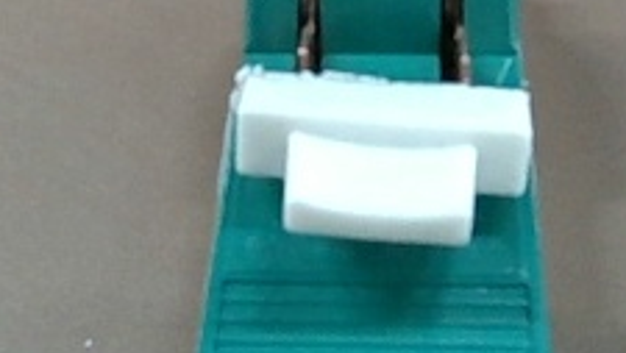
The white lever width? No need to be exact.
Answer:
About 12 mm
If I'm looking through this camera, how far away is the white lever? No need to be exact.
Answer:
About 138 mm
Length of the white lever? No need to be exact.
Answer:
About 24 mm
